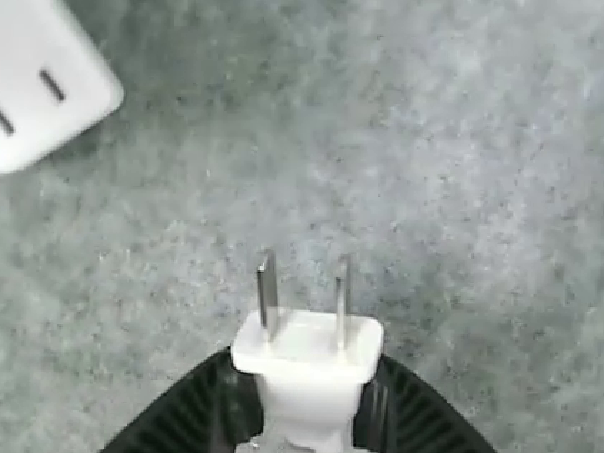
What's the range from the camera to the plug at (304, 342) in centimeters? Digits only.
12.0

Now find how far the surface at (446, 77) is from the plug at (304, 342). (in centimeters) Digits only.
9.4

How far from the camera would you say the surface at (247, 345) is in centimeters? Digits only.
12.1

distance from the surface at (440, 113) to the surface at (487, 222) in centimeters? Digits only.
3.3

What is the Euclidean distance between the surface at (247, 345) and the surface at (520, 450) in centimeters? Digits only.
12.3

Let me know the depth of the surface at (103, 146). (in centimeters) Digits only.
16.7

